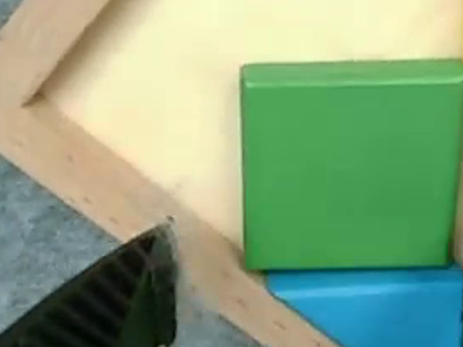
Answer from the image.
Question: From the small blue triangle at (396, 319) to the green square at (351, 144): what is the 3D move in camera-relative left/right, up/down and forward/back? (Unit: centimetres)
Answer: Left: 1.1 cm; up: 3.1 cm; back: 1.4 cm.

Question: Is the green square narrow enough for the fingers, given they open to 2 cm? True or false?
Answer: False.

